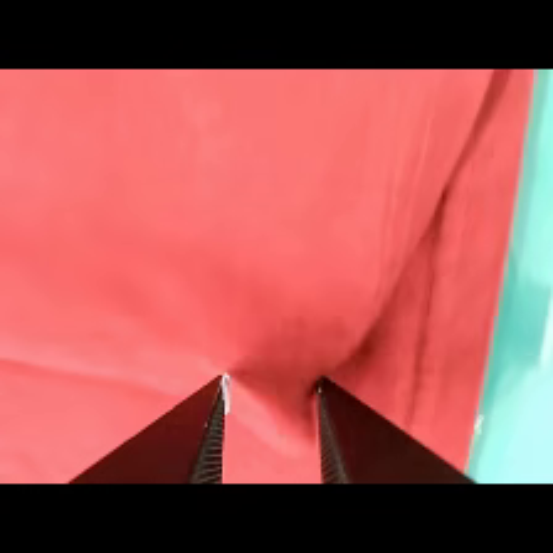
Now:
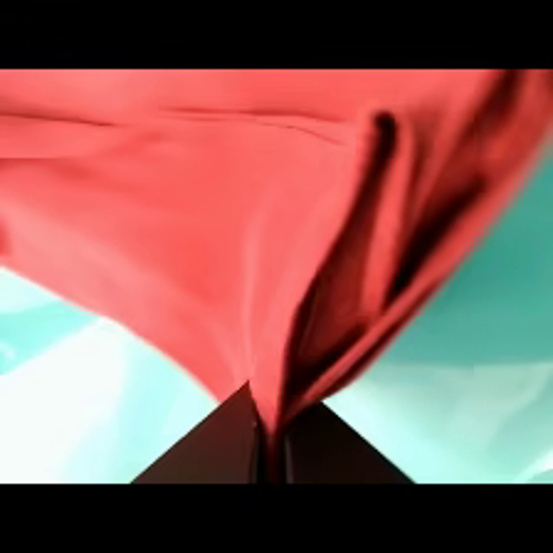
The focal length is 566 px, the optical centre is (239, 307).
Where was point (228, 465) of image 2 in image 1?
on the gripper
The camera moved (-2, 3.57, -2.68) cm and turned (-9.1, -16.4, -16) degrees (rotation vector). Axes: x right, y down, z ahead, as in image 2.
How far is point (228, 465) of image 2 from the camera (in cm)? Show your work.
In image 1: it moves with the camera, so can't triangulate
Depth: about 11.0 cm
